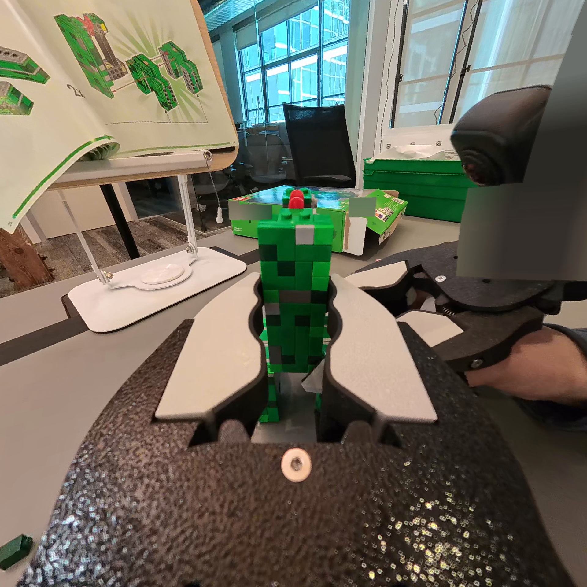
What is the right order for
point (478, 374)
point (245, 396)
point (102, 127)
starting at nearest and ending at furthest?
point (245, 396)
point (478, 374)
point (102, 127)

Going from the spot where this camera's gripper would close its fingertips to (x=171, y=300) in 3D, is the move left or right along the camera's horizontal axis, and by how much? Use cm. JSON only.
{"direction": "left", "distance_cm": 16.4}

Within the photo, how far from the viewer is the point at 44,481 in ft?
0.523

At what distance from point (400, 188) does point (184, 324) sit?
0.667m

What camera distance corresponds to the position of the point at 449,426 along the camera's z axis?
6.0cm

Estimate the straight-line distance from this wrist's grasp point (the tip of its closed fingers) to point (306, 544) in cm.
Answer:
11.5

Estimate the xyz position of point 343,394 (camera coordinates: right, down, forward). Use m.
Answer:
(0.014, 0.028, 0.068)

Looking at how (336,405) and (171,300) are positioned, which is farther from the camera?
(171,300)

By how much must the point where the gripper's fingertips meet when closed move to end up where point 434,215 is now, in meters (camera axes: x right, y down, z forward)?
(0.341, -0.179, 0.451)

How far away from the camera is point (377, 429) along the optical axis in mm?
64

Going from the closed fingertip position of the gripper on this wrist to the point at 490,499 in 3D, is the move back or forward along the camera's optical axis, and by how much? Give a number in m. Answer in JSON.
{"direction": "back", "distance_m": 0.096}

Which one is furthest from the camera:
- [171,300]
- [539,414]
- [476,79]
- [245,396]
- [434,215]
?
[476,79]

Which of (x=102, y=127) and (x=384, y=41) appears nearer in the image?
(x=102, y=127)

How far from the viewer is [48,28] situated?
0.770ft

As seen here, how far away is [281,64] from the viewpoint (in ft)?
15.348

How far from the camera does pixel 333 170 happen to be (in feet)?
4.584

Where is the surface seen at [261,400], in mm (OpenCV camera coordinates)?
(-10, 33, 76)

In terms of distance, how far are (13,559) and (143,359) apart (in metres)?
0.141

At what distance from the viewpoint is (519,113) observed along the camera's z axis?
0.092m

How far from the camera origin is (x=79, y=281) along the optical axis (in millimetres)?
395

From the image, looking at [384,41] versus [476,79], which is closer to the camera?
[476,79]

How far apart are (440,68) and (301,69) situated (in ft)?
7.978

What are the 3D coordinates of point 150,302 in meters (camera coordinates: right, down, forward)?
(-0.190, 0.012, 0.328)

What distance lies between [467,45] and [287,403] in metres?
4.645

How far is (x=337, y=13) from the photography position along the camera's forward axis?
3684 mm

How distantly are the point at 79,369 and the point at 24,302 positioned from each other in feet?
0.701

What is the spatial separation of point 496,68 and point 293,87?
10.687ft
